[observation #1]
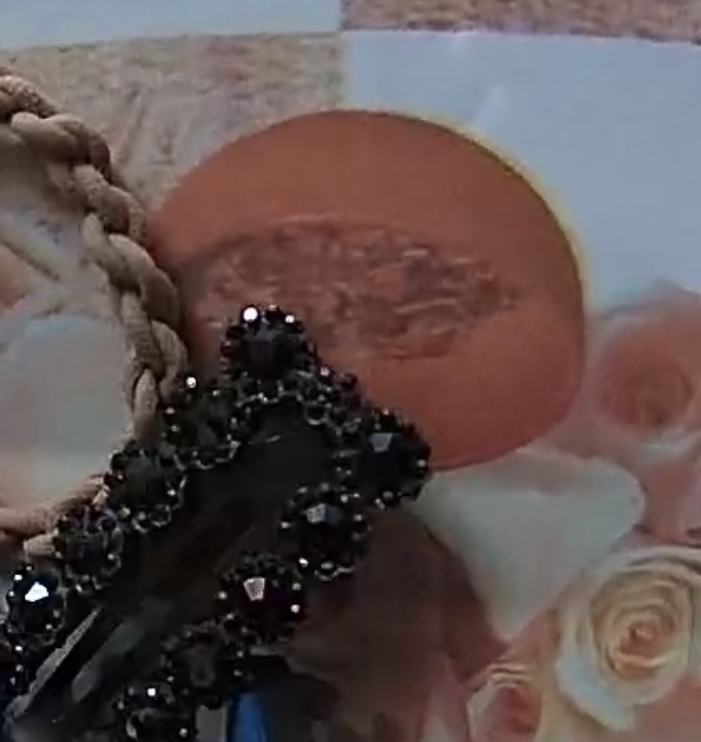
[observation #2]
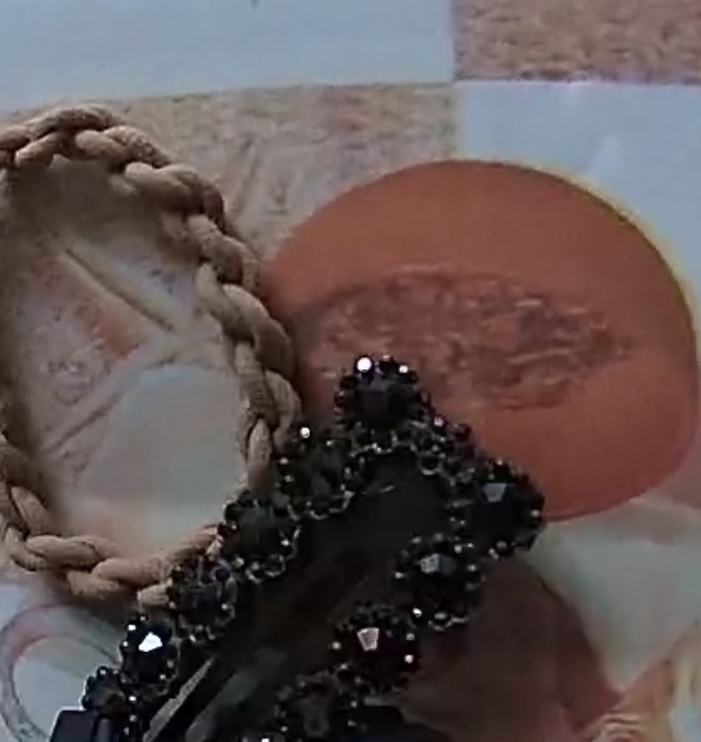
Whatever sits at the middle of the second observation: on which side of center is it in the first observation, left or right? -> Left.
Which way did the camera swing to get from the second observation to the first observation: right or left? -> Right.
